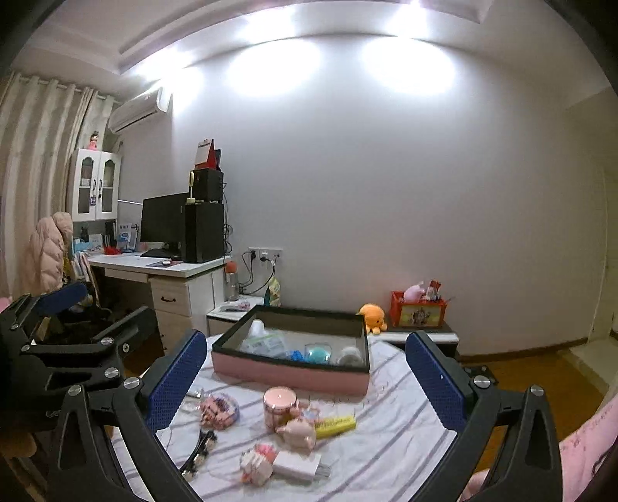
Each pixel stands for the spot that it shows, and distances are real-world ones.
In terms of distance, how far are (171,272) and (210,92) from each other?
1.515 m

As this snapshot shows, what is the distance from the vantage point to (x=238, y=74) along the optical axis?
1420 millimetres

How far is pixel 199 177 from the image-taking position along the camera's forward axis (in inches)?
51.48

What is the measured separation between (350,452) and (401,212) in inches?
55.14

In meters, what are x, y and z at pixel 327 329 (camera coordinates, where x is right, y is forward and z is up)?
(0.059, 0.575, -0.161)

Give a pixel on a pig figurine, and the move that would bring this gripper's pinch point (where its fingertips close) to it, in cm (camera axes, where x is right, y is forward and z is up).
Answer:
(299, 430), offset (-0.6, 10.0, -15.8)

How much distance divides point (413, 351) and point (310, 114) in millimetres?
1661

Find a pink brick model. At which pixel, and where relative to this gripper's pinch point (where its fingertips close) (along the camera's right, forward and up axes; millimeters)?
(218,413), offset (-121, 141, -172)

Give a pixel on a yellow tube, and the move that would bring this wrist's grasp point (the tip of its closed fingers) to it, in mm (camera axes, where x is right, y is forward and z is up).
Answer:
(335, 424), offset (42, 145, -184)

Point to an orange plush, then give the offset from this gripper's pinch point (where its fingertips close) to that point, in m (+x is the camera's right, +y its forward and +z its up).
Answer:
(373, 316), offset (0.372, 1.098, -0.242)

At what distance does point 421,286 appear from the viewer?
4.286 ft

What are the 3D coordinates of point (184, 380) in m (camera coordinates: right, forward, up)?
(-0.049, 0.081, -0.048)

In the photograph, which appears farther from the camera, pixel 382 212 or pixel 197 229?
pixel 382 212

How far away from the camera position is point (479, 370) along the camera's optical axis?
1284mm

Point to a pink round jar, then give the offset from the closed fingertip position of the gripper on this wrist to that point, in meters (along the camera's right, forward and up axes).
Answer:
(279,407), offset (-0.033, 0.137, -0.147)

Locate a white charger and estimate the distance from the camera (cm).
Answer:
[297,465], 19.7 cm

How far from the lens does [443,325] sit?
1261mm

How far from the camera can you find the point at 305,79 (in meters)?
1.338

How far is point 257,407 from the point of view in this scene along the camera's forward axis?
12.42 inches

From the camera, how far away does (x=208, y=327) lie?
134.2 centimetres

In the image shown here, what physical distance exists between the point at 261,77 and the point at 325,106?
59.9cm

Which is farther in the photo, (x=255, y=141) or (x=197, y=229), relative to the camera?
(x=255, y=141)

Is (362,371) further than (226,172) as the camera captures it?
No
